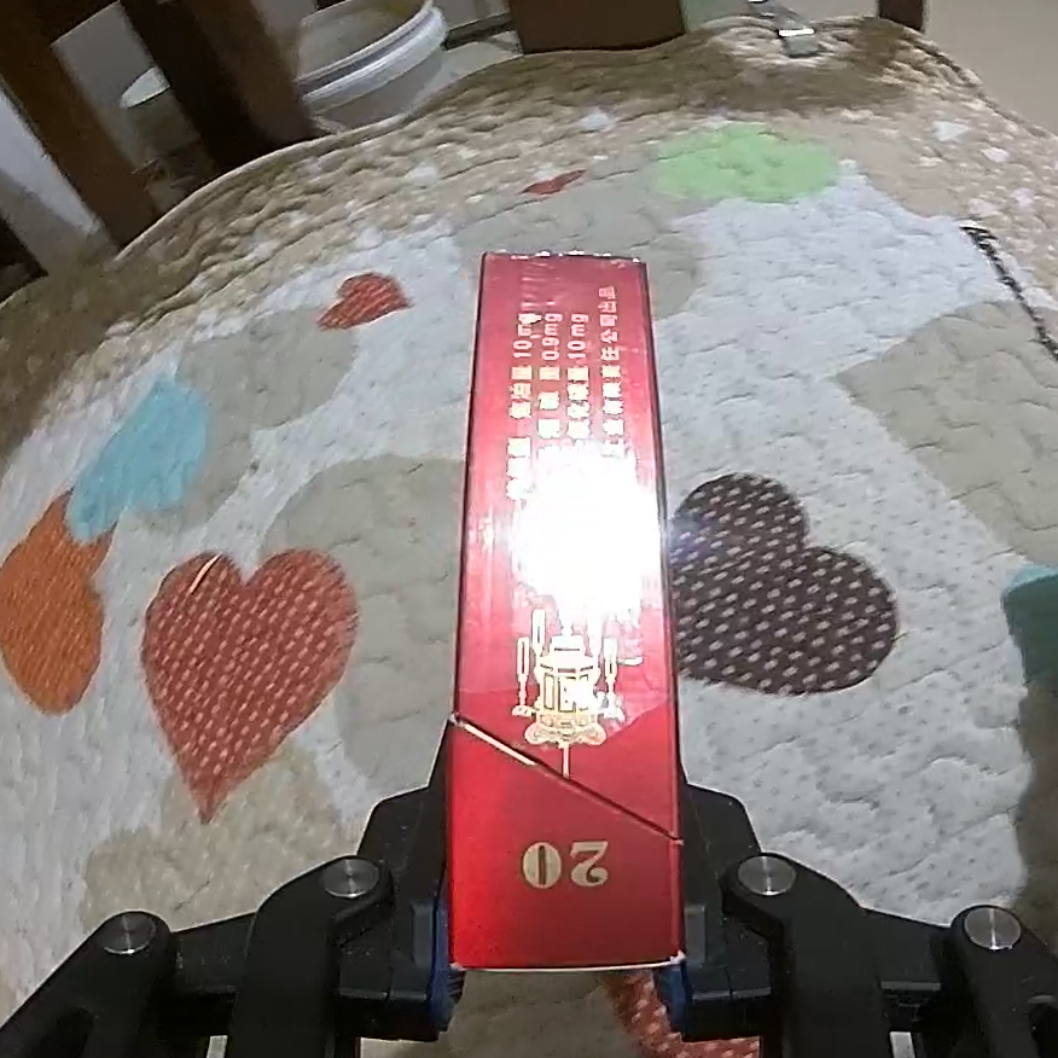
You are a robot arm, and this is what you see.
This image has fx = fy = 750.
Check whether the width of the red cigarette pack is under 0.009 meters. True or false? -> false
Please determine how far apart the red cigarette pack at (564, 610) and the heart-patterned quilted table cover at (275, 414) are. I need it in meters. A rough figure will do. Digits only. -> 0.25
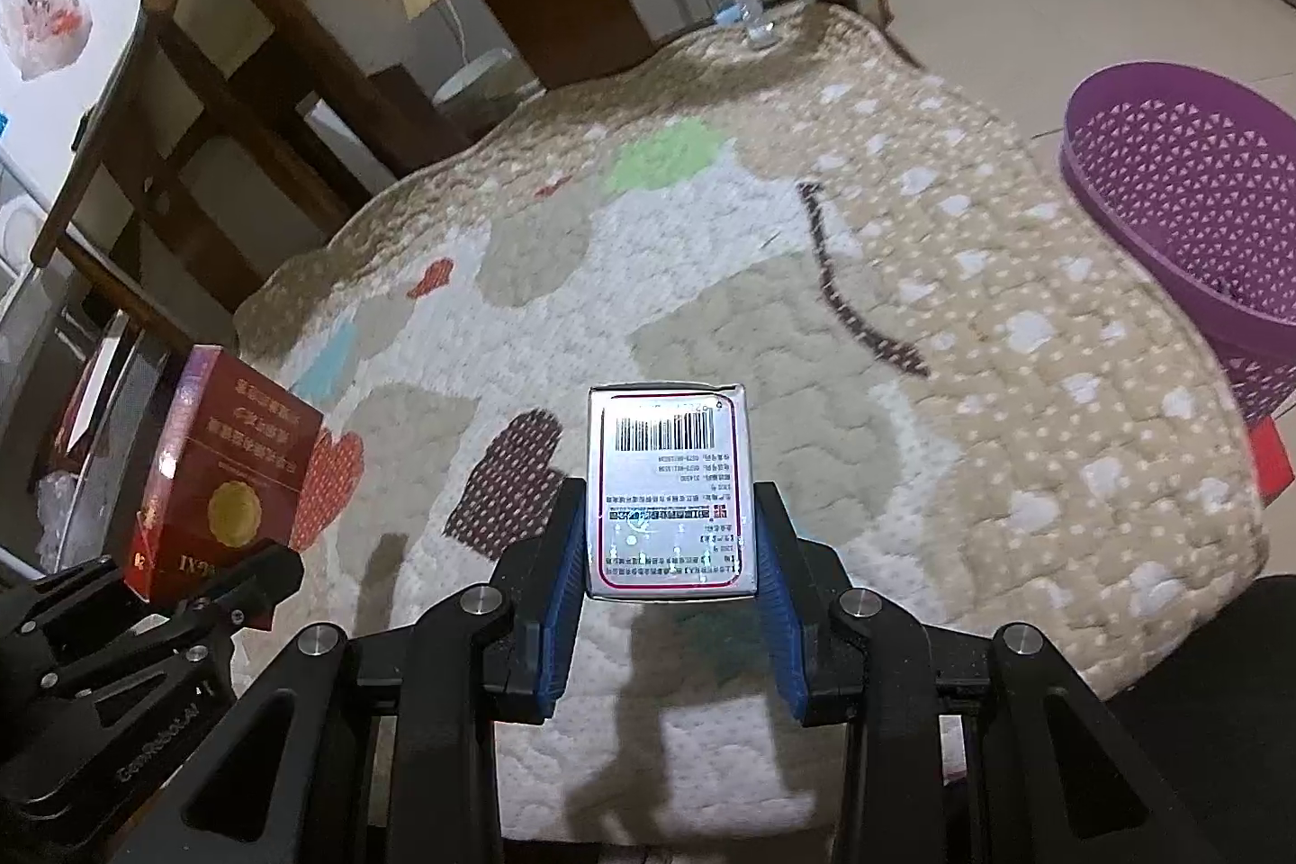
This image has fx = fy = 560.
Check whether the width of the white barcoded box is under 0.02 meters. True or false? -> false
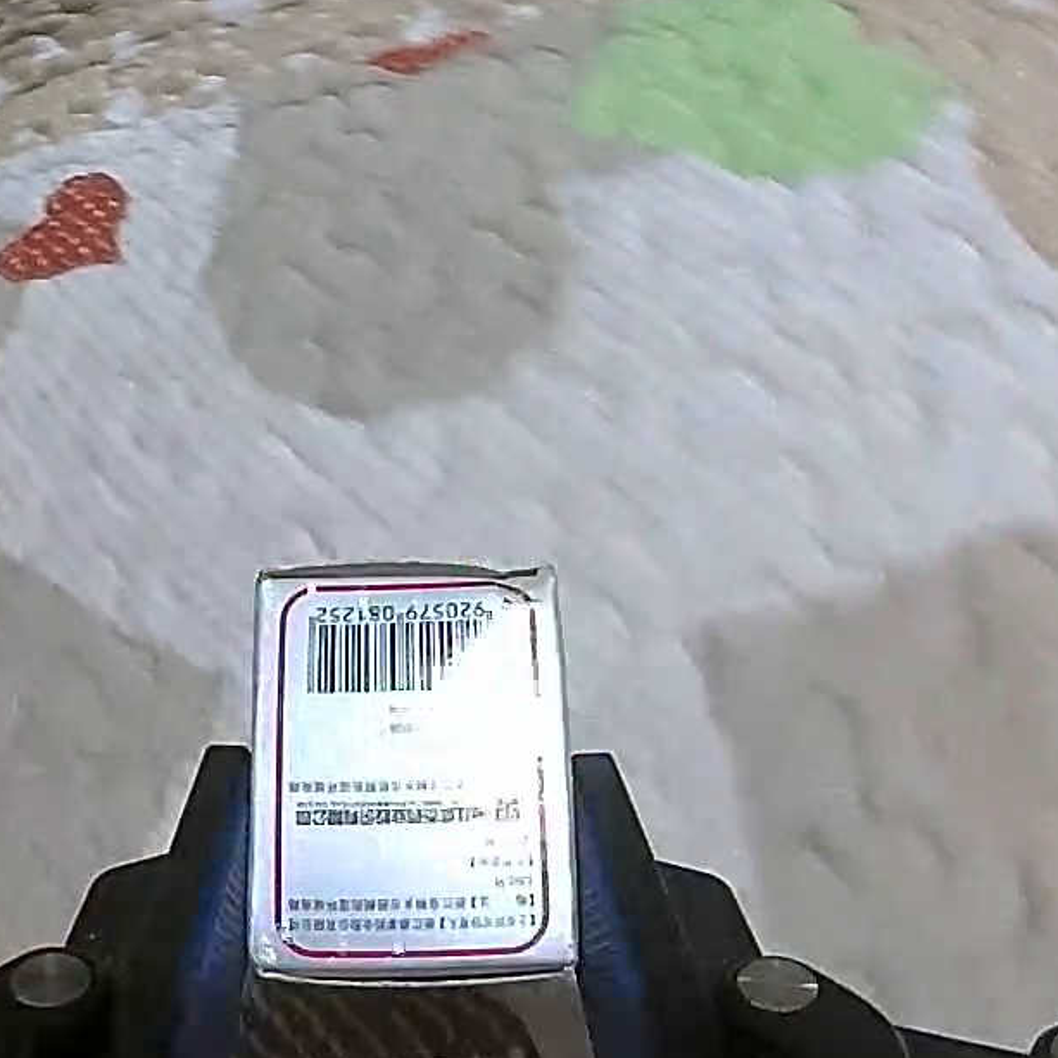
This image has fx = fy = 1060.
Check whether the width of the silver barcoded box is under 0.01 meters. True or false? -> false
